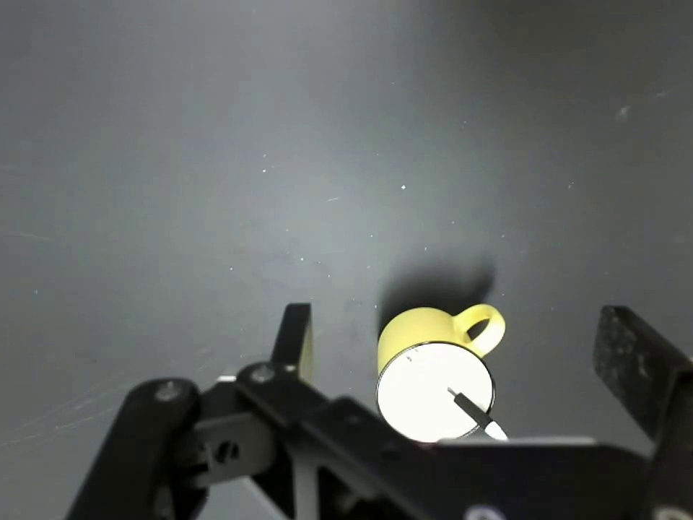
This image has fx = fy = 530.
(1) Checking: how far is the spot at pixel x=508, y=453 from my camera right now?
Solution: 94 mm
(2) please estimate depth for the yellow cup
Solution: 437 mm
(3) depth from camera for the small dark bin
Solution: I can't spot any small dark bin.
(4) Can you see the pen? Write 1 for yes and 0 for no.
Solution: 1
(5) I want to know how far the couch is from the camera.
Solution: I can't answer that: there isn't a couch in the photo.
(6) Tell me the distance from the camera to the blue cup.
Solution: I can't find the blue cup in this picture.
